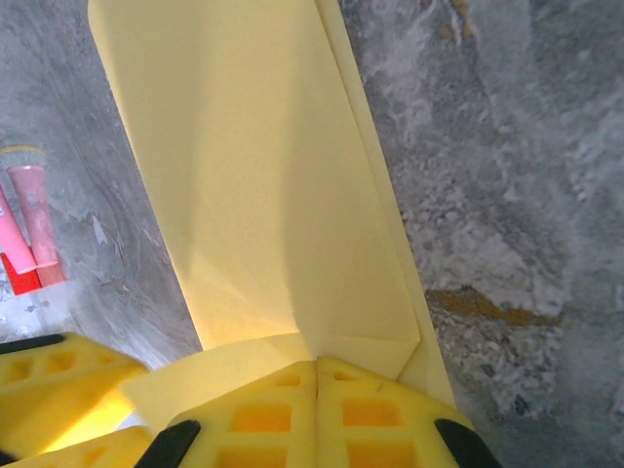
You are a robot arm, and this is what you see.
**For this image, determine the depth of the sheet at pixel <263, 175>.
A) 12.9 cm B) 9.0 cm**
B

**Depth ordering question: point <103, 180> in front of point <301, 253> relative to the camera?
A) No B) Yes**
A

**How far away from the viewer does point <58, 304> sit?
A) 44.0 cm B) 22.7 cm**
A

**Which has more distance from the camera: point <354, 72> or point <237, 73>?
A) point <237, 73> B) point <354, 72>**
A

**From where this photo was taken, how far away is point <4, 280>?
A) 60.8 cm B) 29.4 cm**
A

**Can you tell how far point <148, 182> is from the camera?
A) 14.1 cm B) 23.7 cm C) 40.0 cm D) 67.4 cm**
A

**Give an estimate of the distance between point <103, 180> and the sheet at pixel <263, 175>.
A) 13.0 cm B) 1.4 cm C) 3.0 cm D) 6.3 cm**
A

